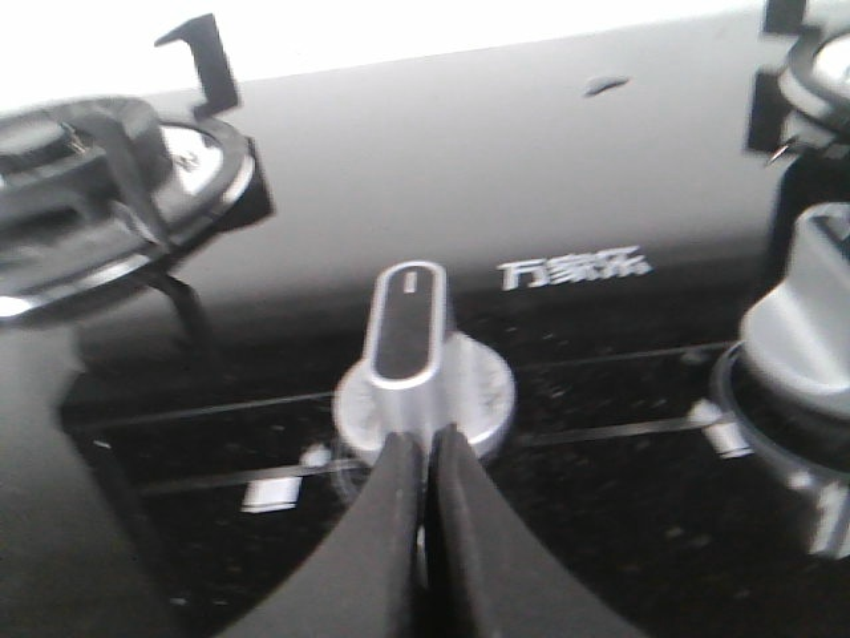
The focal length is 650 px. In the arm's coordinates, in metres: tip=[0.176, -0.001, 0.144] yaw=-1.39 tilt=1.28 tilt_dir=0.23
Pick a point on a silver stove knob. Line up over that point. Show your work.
Silver stove knob: at (423, 378)
Going straight down, the gripper lands at: (449, 585)
Error right in the image ≈ 0.000 m
Error up in the image ≈ 0.019 m
Image right, in the arm's axes = (cos(yaw), sin(yaw)) = (cos(-1.39), sin(-1.39)) = (0.180, -0.984)
Image up, in the arm's axes = (-sin(yaw), cos(yaw)) = (0.984, 0.180)
Move = error right × image right + error up × image up = 0.000 × (0.180, -0.984) + 0.019 × (0.984, 0.180) = (0.019, 0.003) m
Target = tip + move = (0.176, -0.001) + (0.019, 0.003) = (0.195, 0.002) m
Distance to move = √(0.019² + 0.003²) = 0.019 m
Lined up before moving (within 0.02 m)? 0.019 < 0.02, so yes
